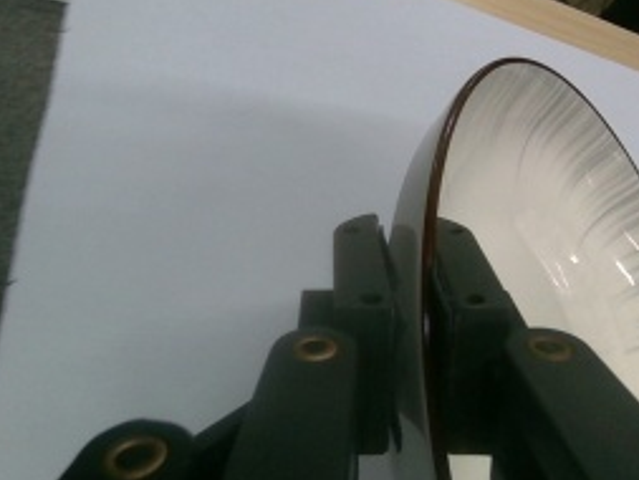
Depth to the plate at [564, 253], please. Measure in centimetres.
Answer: 18.4
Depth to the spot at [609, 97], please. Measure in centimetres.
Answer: 43.0
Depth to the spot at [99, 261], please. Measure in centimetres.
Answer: 20.9
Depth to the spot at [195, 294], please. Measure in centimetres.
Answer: 21.7
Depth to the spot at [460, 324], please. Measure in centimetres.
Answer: 7.4
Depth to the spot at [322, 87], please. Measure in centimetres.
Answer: 29.9
